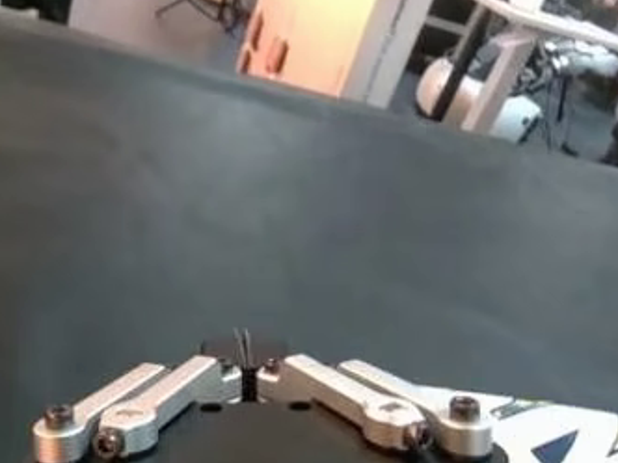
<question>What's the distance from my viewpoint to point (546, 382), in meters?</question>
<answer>around 0.322 m</answer>
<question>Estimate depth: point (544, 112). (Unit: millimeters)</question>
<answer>around 3817 mm</answer>
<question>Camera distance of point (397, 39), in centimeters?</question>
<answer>around 118.4 cm</answer>
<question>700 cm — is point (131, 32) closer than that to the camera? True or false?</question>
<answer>true</answer>
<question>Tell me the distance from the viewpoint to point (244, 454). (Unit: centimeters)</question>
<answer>around 16.0 cm</answer>
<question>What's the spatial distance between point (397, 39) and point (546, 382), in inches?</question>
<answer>around 38.1 in</answer>
